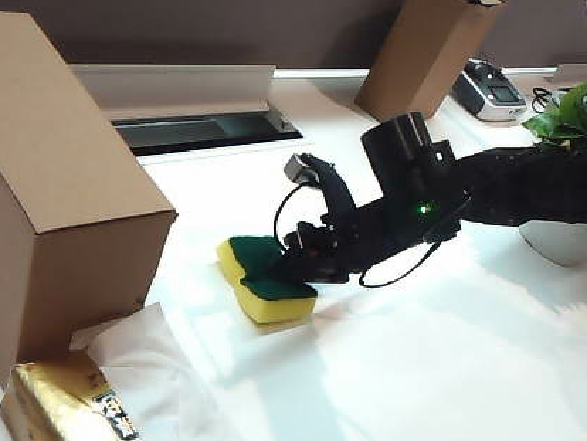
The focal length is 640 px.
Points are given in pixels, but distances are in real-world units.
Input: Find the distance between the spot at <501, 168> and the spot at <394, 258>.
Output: 0.317 metres
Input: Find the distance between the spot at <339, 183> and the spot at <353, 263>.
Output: 0.084 metres
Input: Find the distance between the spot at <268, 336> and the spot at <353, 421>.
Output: 0.115 metres
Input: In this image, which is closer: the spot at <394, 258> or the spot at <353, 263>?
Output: the spot at <353, 263>
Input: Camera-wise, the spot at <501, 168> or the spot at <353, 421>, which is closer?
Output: the spot at <501, 168>
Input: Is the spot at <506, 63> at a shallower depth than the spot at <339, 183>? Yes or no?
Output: no
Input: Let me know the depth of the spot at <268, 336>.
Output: 0.624 metres
